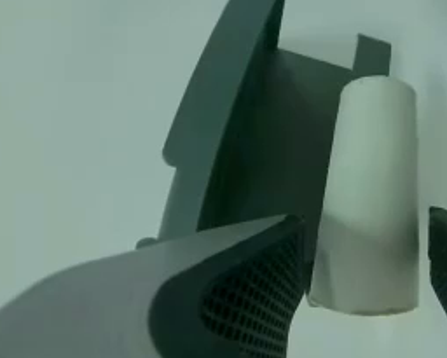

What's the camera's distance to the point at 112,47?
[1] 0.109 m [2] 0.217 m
2
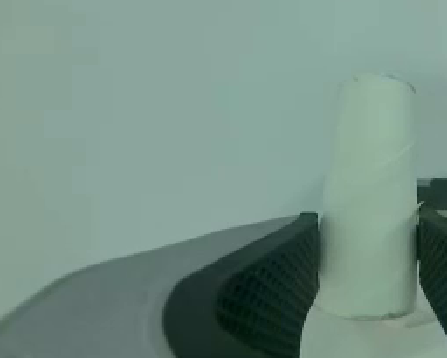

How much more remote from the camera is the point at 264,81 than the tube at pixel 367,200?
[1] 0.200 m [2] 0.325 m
1
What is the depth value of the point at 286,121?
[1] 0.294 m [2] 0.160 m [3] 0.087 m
1
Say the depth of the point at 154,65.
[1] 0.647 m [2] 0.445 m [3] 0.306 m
3
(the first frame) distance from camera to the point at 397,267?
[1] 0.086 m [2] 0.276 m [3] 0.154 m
1
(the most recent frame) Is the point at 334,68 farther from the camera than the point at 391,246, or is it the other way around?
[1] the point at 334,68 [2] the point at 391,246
1
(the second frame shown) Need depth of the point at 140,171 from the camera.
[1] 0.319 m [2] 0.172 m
1
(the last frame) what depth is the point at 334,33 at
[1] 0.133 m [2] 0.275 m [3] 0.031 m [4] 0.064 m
2
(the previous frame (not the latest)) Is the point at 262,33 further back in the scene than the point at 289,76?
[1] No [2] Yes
1
